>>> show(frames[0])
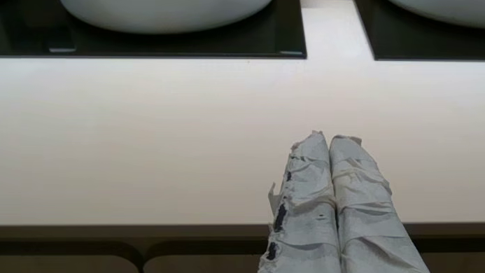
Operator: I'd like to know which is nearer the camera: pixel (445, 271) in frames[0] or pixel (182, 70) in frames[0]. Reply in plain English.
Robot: Pixel (445, 271) in frames[0], by the look of it.
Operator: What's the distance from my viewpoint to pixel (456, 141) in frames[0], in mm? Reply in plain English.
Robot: Depth: 430 millimeters.
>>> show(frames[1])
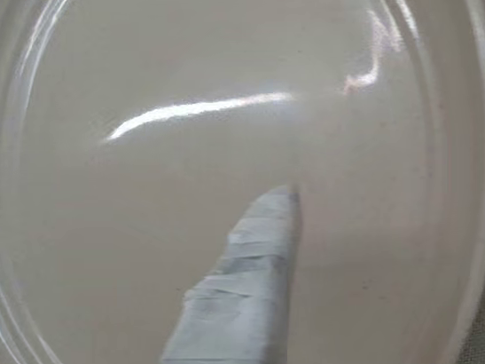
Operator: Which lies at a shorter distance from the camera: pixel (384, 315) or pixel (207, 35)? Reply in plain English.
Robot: Closer: pixel (384, 315)
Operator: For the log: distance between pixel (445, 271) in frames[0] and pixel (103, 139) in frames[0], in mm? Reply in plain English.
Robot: Straight line: 342 millimeters.
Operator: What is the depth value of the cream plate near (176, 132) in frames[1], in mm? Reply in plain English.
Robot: About 181 millimeters from the camera.
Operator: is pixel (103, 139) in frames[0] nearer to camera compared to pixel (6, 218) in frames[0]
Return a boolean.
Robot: false
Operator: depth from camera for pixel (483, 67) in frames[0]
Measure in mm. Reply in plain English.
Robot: The depth is 544 millimeters.
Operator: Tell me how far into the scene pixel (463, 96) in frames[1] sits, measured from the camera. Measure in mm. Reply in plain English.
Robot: The depth is 125 millimeters.
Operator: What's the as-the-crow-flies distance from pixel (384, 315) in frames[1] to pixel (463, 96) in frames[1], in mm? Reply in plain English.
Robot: 59 millimeters
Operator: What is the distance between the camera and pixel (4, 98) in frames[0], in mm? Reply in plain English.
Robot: About 530 millimeters.
